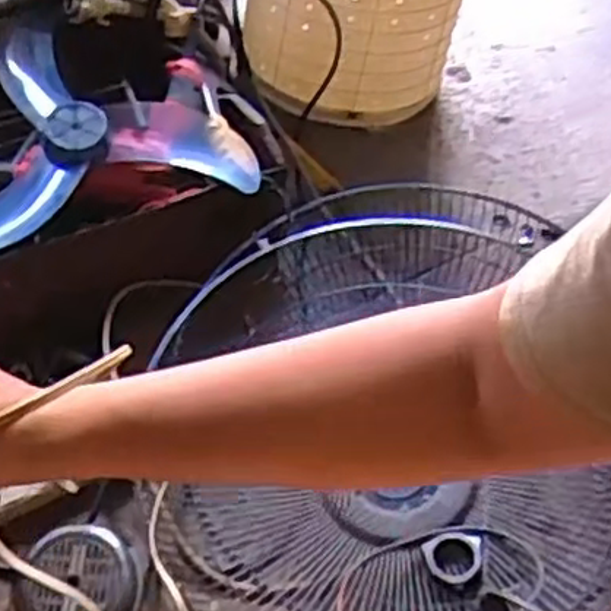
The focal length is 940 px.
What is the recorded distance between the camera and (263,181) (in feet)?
3.184

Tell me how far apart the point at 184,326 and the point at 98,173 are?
180 millimetres

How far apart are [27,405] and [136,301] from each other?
20.95 inches

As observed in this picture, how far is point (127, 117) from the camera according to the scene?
3.138 ft

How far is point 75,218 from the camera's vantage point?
0.957 m

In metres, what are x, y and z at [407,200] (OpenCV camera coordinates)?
(0.103, -0.111, 0.981)

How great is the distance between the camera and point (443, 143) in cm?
127.4

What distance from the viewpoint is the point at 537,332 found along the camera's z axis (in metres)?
0.380

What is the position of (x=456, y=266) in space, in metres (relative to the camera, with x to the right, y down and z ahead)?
(0.163, -0.047, 1.053)

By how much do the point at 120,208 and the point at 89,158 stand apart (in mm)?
81

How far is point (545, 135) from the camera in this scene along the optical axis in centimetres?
132.0

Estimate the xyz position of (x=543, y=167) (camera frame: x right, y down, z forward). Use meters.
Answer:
(0.313, -0.188, 1.271)

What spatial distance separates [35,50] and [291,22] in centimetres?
34.6

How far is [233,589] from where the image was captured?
824mm

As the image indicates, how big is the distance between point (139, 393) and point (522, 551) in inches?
17.90

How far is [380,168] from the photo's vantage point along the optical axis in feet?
4.230

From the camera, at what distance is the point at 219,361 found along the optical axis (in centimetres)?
47.6

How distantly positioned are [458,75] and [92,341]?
0.740m
